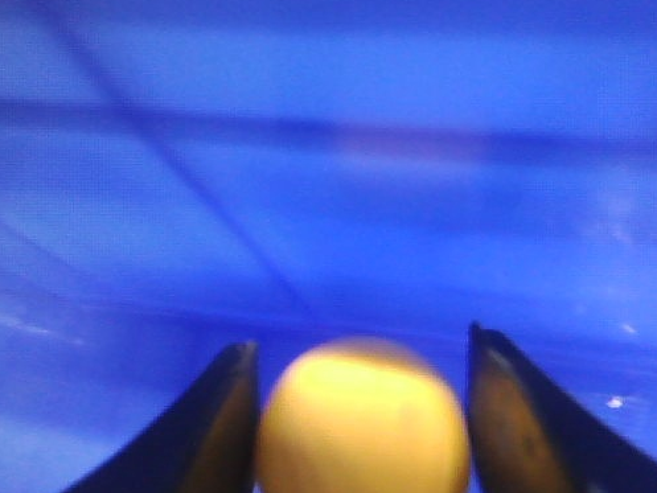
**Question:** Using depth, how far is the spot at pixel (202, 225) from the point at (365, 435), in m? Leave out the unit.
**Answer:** 0.048

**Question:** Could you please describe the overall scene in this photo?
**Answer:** The photo is a blurry close-up in which a smooth, rounded yellow-orange object sits at the bottom, between two dark gripper fingers. Behind it is a glossy bright blue surface with darker bands, a diagonal dark line and a few small glints of light.

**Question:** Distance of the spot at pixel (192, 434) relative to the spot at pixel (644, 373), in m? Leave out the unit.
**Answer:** 0.128

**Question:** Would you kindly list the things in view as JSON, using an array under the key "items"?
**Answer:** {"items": ["rounded yellow-orange object", "left dark gripper finger", "right dark gripper finger", "glossy blue surface"]}

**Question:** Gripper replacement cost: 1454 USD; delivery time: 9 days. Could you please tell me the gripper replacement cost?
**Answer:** 1454 USD

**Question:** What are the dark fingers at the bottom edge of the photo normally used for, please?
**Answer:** They are normally used for grasping and holding objects.

